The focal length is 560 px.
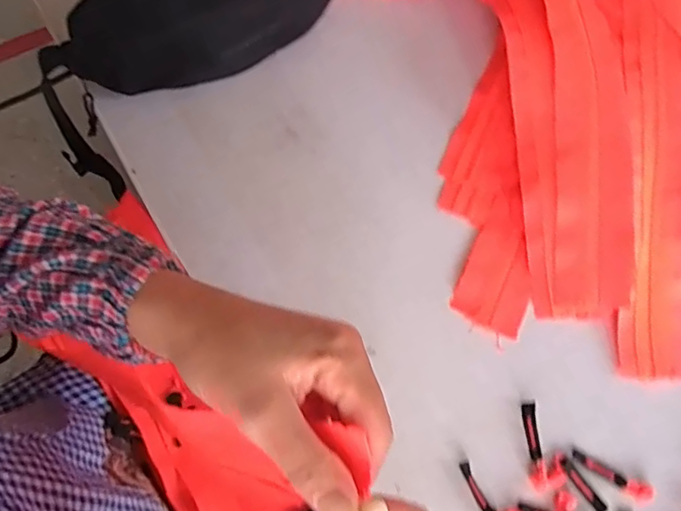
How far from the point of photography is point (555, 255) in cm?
51.4

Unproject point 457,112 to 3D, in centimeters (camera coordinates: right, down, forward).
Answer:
(11.9, -14.5, 58.5)

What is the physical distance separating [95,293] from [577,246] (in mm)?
406

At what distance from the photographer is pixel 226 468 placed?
46.7 centimetres

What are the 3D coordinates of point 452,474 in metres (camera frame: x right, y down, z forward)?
(0.090, 0.176, 0.450)

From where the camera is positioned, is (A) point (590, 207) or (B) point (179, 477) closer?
(B) point (179, 477)

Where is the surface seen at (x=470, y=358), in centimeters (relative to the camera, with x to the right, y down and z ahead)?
(11.2, 8.9, 48.9)

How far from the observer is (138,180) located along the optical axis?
0.544 metres

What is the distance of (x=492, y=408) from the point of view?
0.473m

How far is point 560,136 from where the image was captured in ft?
1.721

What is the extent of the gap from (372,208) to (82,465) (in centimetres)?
33.0

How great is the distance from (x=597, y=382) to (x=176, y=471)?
36.4 cm

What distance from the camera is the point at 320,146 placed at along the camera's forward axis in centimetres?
56.2

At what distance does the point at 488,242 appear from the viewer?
532 millimetres

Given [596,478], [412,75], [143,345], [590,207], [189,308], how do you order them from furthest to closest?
[412,75]
[590,207]
[596,478]
[143,345]
[189,308]

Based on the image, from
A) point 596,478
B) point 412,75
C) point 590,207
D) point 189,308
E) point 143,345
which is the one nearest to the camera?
point 189,308

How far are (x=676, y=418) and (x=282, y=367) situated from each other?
398mm

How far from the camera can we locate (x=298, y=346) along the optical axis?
0.247 meters

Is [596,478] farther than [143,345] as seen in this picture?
Yes

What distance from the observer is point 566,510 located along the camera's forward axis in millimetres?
441

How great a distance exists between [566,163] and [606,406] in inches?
8.43

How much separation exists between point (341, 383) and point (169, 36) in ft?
1.352

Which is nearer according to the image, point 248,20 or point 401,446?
point 401,446
